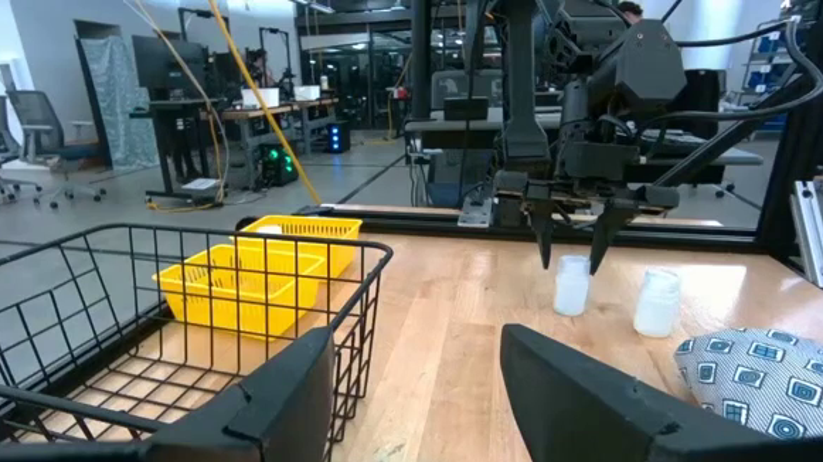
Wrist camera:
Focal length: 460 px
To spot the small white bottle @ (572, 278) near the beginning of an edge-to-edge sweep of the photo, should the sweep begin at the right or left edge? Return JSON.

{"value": "right"}

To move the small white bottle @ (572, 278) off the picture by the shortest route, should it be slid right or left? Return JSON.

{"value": "right"}

